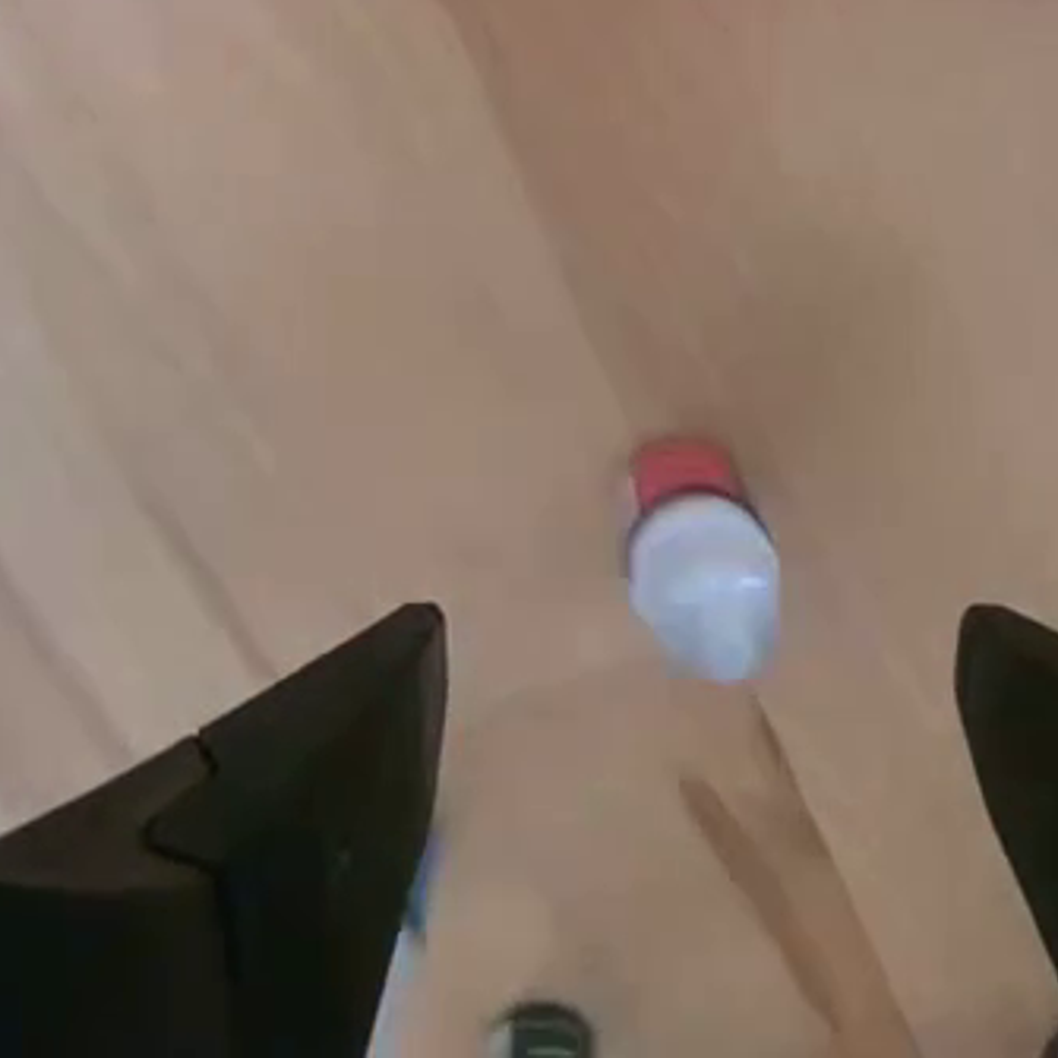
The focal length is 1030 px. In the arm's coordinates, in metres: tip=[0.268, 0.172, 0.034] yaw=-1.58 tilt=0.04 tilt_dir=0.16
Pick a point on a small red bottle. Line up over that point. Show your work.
Small red bottle: pixel (696, 563)
Going straight down, the gripper lands at: (721, 637)
Offset right in the picture ~ -0.002 m
Offset up in the picture ~ 0.007 m
Picture right, in the arm's axes = (cos(yaw), sin(yaw)) = (cos(-1.58), sin(-1.58)) = (-0.009, -1.000)
Picture up, in the arm's axes = (-sin(yaw), cos(yaw)) = (1.000, -0.009)
Move = offset right * picture right + offset up * picture up = -0.002 * (-0.009, -1.000) + 0.007 * (1.000, -0.009) = (0.007, 0.002) m
Goal = tip + move = (0.268, 0.172) + (0.007, 0.002) = (0.275, 0.174) m
Distance to move = sqrt(0.007**2 + 0.002**2) = 0.007 m
Already lined up (within 0.02 m)? 0.007 < 0.02, so yes
